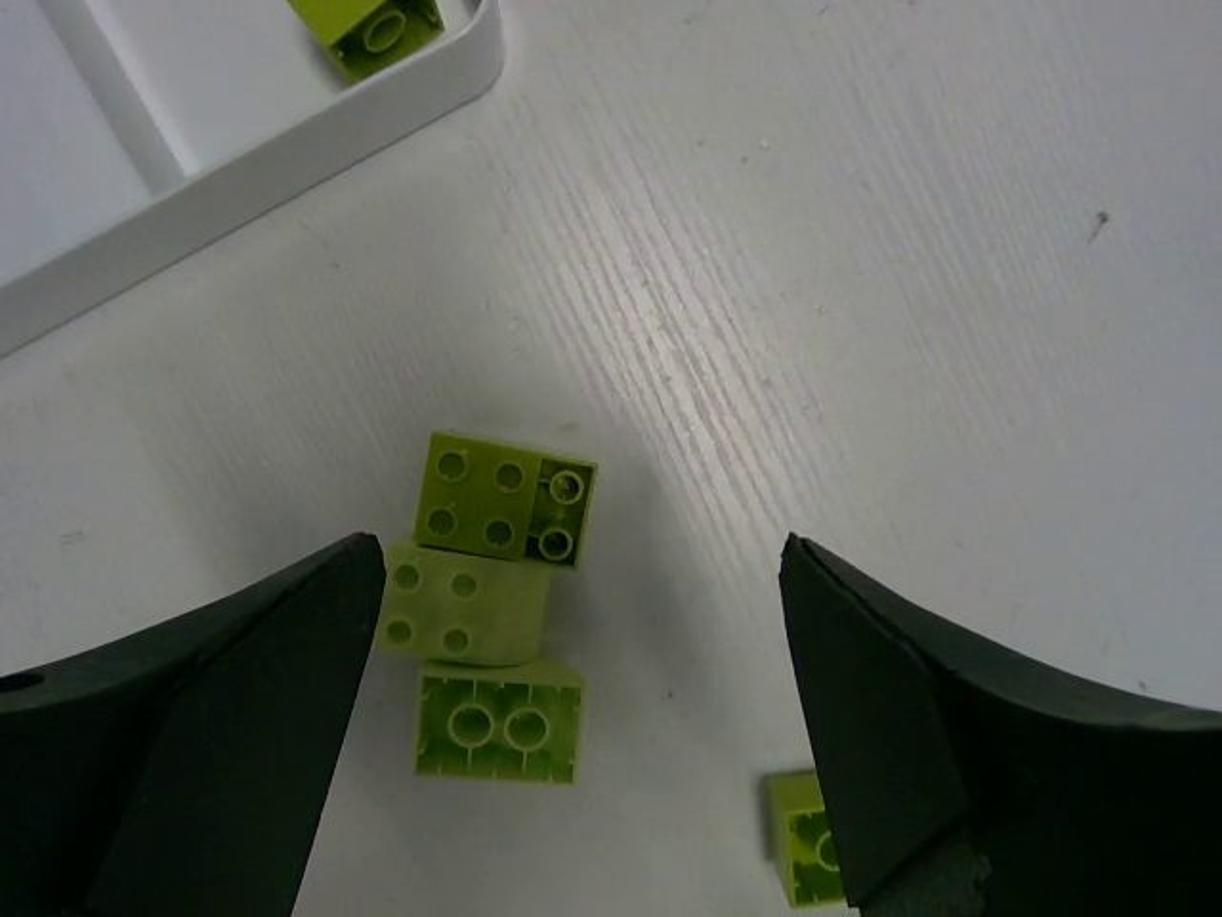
In reality, the green brick at (499, 725) is 4.6 centimeters wide.
The range from the camera to the lime brick at (468, 610) is 21.1 centimeters.
